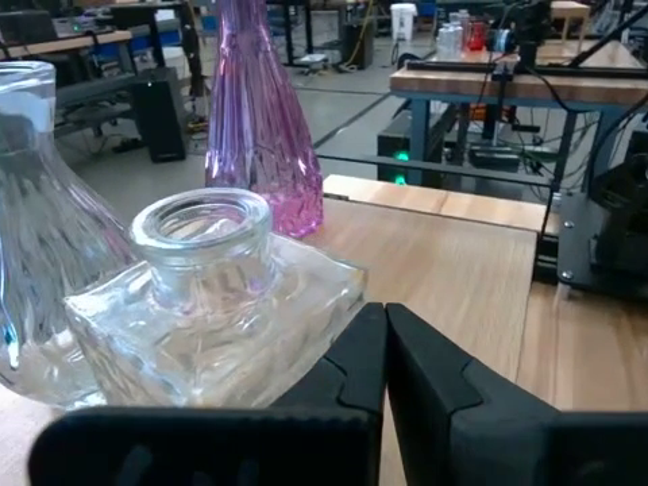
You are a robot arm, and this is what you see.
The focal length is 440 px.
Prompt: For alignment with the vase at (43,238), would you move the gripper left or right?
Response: Left

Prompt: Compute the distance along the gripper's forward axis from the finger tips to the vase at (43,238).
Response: Approximately 1.0 inches

